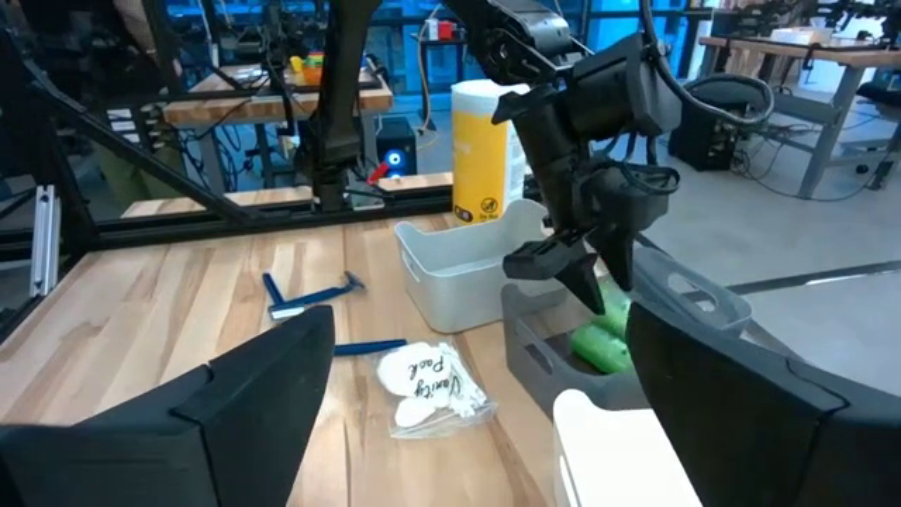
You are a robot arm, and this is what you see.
Operator: If we only count the gripper's forward direction, how far is the white packet from the fingertips in mm?
Robot: 230 millimetres along the approach axis.
Operator: The gripper must shift which way to line up with the white packet, left or right?
Robot: Looks like left.
Operator: What up/down adjustment of the end effector, in its own frame, centers it on the white packet in mm?
Robot: Target offset 210 millimetres down.
